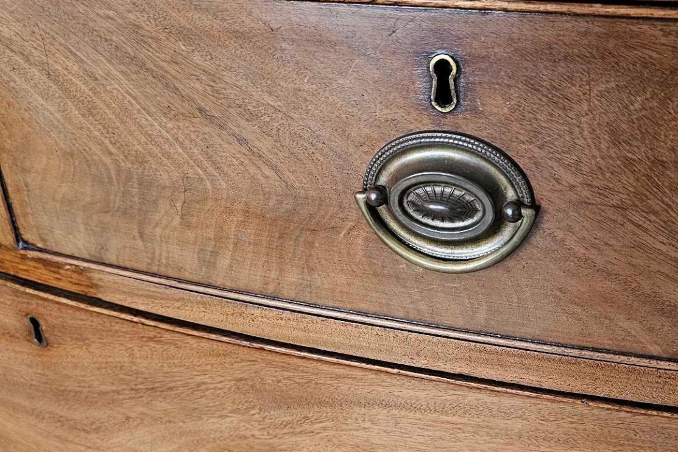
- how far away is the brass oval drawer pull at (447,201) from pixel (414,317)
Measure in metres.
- Close to 0.078 meters.
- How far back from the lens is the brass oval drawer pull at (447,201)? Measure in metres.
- I'd estimate 0.533 meters.
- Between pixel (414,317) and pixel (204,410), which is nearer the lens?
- The nearer one is pixel (414,317).
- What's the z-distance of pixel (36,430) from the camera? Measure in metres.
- I'd estimate 0.772 meters.
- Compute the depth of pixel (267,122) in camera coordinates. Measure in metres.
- About 0.559 meters from the camera.
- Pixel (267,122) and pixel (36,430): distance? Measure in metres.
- roughly 0.339 meters
